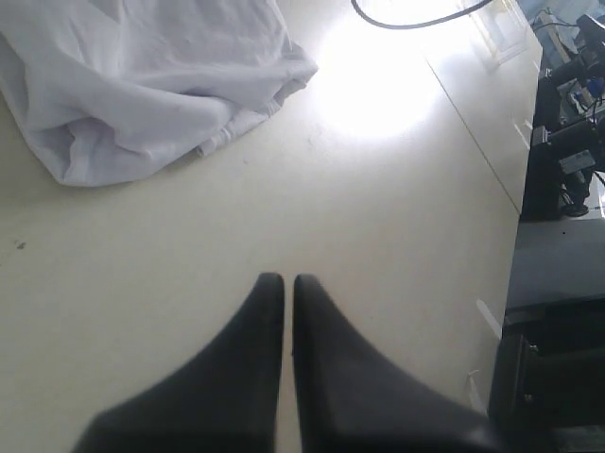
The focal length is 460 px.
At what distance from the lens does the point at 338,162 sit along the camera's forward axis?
437 millimetres

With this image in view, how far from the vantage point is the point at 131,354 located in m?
0.234

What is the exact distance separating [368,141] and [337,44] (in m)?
0.123

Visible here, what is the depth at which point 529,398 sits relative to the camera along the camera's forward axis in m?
0.472

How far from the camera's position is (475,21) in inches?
42.42

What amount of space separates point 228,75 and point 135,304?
0.517 ft

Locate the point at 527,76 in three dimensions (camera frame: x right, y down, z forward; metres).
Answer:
(0.612, -0.349, 1.272)

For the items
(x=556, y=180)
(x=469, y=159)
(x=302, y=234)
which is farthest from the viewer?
(x=556, y=180)

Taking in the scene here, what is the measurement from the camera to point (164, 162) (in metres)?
0.283

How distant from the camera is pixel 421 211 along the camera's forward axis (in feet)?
1.714

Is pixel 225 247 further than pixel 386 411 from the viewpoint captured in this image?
Yes

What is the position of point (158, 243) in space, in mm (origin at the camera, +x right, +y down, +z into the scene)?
(-82, 22, 267)

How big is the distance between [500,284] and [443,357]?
0.687 feet

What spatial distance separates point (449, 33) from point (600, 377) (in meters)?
0.657

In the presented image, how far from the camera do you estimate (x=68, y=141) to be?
0.798ft

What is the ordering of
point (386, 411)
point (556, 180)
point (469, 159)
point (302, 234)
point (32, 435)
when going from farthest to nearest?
point (556, 180), point (469, 159), point (302, 234), point (32, 435), point (386, 411)

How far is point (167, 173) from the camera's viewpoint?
0.291 meters

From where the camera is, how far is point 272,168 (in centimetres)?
36.4

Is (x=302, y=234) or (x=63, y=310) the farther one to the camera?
(x=302, y=234)

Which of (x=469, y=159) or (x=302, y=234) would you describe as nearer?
(x=302, y=234)

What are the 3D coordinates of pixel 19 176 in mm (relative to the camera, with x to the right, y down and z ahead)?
(-137, -14, 228)

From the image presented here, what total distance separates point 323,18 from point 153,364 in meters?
0.427

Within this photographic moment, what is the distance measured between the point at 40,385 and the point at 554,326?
140.7 cm
